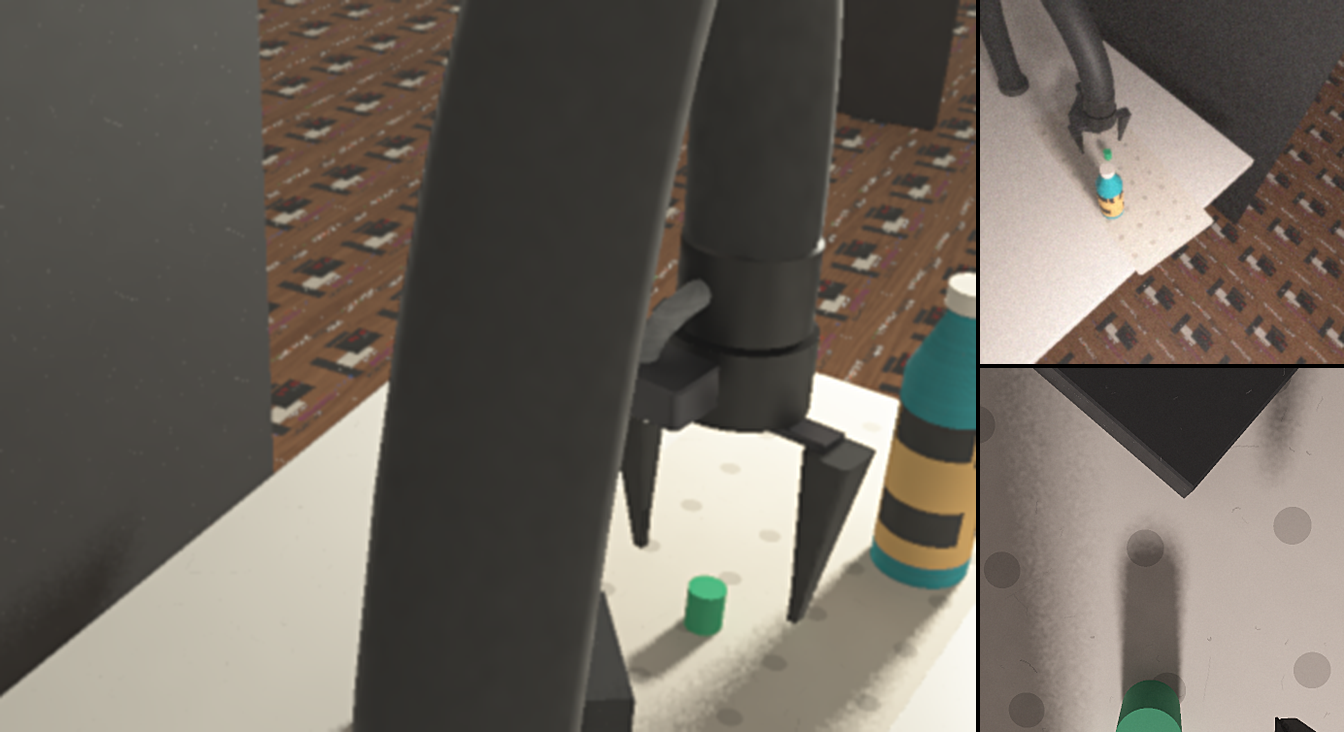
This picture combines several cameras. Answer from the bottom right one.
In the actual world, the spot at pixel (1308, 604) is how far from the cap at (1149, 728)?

7.5 cm

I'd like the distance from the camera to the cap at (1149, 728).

15.5 cm

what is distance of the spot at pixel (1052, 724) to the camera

18.3 cm

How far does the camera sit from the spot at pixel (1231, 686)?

18.2 cm

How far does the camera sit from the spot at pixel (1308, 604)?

17.9 cm

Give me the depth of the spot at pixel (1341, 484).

17.6 cm

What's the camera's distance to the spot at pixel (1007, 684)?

18.2 cm

